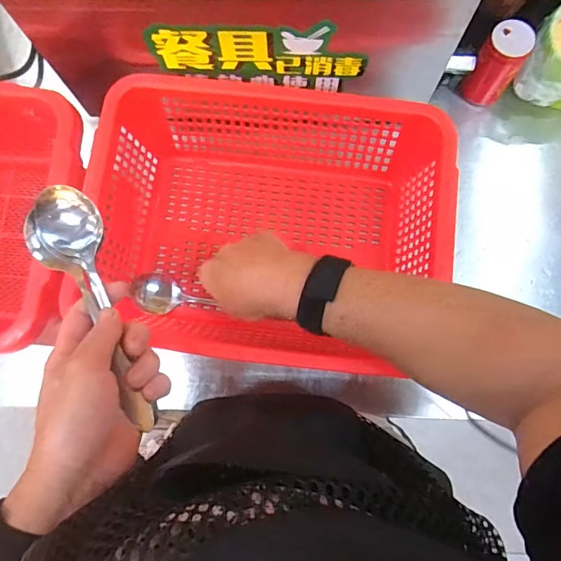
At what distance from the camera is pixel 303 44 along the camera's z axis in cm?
41.5

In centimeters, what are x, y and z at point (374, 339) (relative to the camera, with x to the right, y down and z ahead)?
(6.7, 4.2, 32.4)

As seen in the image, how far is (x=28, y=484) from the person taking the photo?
26.3 centimetres

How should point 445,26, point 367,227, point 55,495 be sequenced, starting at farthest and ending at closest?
point 367,227 > point 445,26 > point 55,495

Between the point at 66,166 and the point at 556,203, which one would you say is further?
the point at 556,203

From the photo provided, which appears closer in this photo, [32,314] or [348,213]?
[32,314]

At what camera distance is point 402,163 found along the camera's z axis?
0.504m

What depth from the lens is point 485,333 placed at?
282 mm

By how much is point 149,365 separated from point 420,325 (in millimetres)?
197

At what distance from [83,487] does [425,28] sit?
44.1 cm

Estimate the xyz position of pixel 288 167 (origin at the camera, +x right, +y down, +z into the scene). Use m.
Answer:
(0.009, -0.130, 0.523)

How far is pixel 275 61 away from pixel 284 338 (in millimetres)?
270

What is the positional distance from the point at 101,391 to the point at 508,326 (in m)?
0.255

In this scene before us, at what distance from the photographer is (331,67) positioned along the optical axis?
44.4 cm

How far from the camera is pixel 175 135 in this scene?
0.513 m

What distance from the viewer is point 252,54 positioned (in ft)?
1.404

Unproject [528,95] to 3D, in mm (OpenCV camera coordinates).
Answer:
(275, -206, 502)

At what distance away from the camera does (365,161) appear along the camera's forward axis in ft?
1.676

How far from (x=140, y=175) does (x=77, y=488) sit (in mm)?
330

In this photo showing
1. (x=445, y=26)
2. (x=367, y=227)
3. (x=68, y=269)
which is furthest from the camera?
(x=367, y=227)

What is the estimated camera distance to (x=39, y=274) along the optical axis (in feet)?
1.320

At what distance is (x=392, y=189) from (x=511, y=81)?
0.183 m

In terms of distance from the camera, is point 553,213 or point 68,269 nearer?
point 68,269
